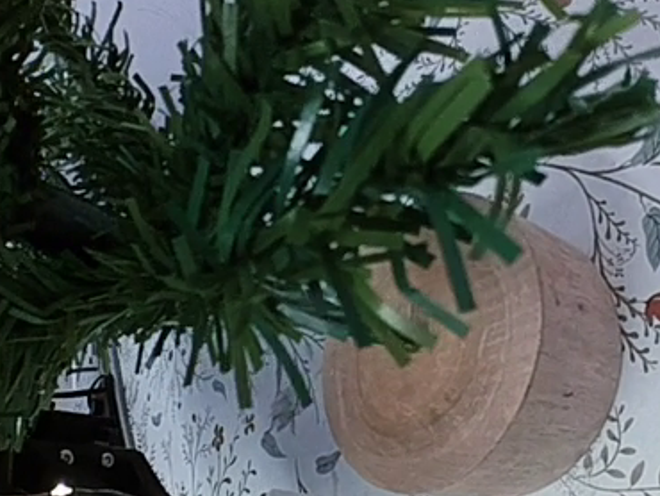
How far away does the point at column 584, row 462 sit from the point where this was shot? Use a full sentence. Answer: Measured from the camera, the point at column 584, row 462 is 18.6 cm away.
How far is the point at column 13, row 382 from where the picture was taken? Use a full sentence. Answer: The distance from the camera to the point at column 13, row 382 is 13.0 cm.
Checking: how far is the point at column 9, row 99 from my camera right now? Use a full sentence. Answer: The distance from the camera to the point at column 9, row 99 comes out to 10.8 cm.
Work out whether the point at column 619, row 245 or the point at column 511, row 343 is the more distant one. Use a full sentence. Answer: Depth comparison of the point at column 619, row 245 and the point at column 511, row 343: the farther is the point at column 619, row 245.
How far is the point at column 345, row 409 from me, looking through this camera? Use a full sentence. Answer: From the lens, the point at column 345, row 409 is about 22.6 cm away.
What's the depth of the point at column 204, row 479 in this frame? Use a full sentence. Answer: Relative to the camera, the point at column 204, row 479 sits at a depth of 41.6 cm.
